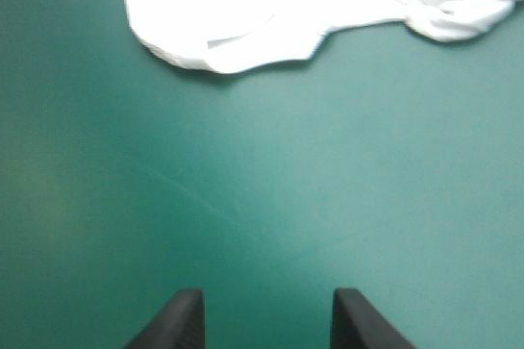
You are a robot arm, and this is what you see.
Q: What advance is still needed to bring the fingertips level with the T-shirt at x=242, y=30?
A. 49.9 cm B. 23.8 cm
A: B.
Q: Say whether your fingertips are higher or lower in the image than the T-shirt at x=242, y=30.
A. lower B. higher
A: A.
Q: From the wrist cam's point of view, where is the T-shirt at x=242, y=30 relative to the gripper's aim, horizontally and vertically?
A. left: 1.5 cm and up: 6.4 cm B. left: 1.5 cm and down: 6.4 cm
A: A.
